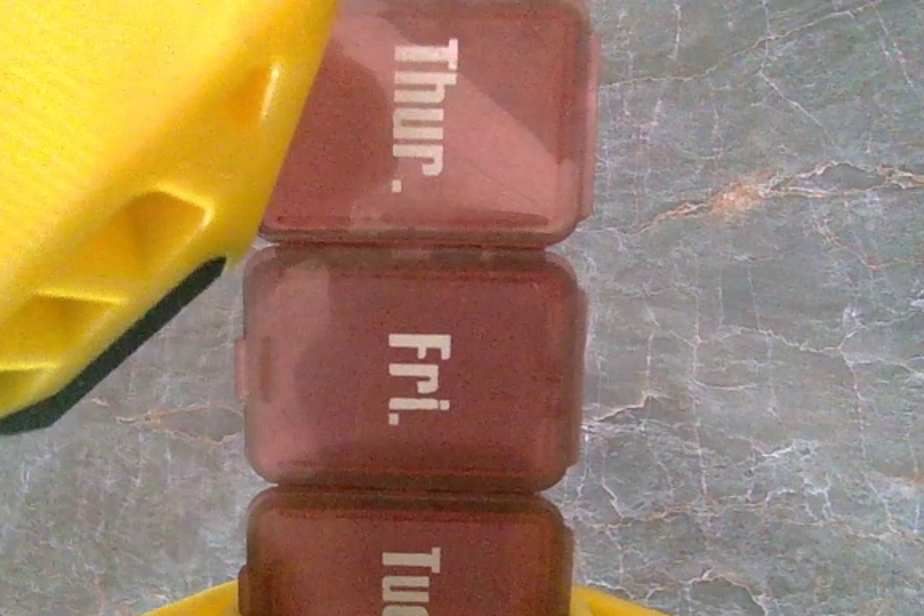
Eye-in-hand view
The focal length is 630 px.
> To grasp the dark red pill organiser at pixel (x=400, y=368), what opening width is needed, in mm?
approximately 27 millimeters
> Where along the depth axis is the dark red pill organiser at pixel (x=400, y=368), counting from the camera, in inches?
approximately 2.8 inches
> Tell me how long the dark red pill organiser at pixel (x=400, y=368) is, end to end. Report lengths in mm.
approximately 41 millimeters
